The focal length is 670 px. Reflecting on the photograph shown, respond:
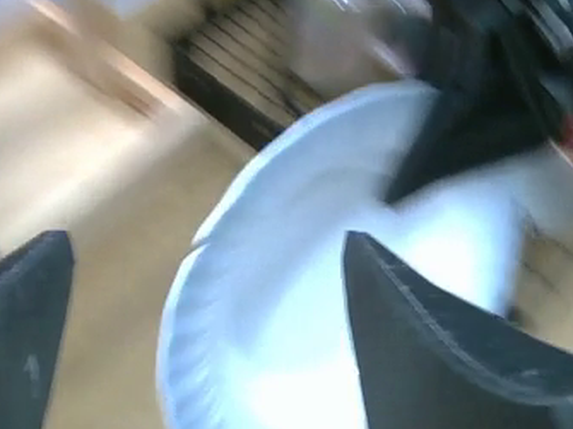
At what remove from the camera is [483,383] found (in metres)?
0.07

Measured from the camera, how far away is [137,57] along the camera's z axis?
70.0 cm

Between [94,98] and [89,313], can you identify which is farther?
[94,98]

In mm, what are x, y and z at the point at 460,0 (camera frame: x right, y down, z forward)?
(63, -78, 244)

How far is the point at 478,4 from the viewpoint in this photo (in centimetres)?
24.0

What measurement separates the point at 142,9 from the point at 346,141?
53.7 cm

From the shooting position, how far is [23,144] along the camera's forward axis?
0.62m

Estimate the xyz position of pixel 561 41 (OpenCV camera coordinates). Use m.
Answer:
(0.095, -0.060, 0.234)

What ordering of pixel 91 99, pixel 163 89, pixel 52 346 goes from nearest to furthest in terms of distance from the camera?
pixel 52 346 → pixel 163 89 → pixel 91 99

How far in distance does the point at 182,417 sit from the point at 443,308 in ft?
0.66

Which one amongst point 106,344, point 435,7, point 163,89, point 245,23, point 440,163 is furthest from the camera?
point 245,23

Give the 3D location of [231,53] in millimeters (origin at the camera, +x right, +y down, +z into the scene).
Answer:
(-58, -170, 697)

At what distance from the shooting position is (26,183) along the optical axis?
0.59 m

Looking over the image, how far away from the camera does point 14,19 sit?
648 mm

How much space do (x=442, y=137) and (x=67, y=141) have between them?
17.01 inches

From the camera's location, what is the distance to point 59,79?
666 millimetres

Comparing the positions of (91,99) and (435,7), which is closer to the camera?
(435,7)

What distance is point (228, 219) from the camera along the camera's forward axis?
0.26m

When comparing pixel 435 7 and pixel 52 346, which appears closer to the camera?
pixel 52 346

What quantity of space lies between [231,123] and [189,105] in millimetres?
44

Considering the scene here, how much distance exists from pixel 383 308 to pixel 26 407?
0.213ft

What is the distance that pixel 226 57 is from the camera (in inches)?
27.36

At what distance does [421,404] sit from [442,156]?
220mm
